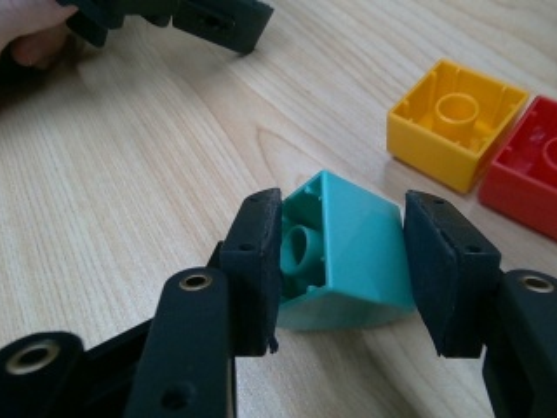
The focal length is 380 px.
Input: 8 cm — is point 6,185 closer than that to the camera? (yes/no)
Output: no
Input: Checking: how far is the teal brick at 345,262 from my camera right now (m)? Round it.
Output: Maybe 0.08 m.
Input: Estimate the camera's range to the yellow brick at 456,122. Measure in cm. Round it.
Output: The camera is 11 cm from the yellow brick at 456,122.
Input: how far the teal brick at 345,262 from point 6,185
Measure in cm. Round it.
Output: Approximately 16 cm.
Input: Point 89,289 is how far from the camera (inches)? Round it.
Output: It's roughly 5 in from the lens.
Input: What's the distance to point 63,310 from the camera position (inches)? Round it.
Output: The camera is 5 in from point 63,310.
